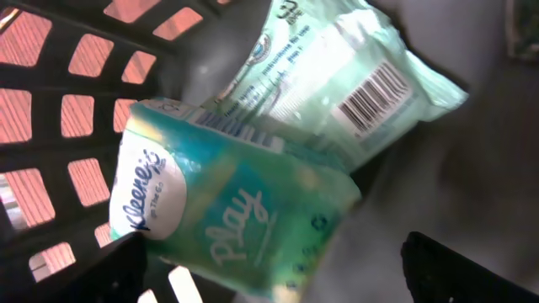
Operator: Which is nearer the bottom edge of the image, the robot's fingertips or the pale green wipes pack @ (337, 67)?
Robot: The robot's fingertips are closer to the bottom edge than the pale green wipes pack @ (337, 67).
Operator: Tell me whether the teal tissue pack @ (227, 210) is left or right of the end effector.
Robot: Looks like left.
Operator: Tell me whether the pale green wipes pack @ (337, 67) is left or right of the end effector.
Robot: Looks like right.
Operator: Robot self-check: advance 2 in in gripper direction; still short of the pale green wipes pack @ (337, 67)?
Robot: No
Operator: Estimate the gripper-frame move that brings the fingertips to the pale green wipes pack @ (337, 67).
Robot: Move 0.9 in to the right, 2.2 in up and 1.1 in forward.
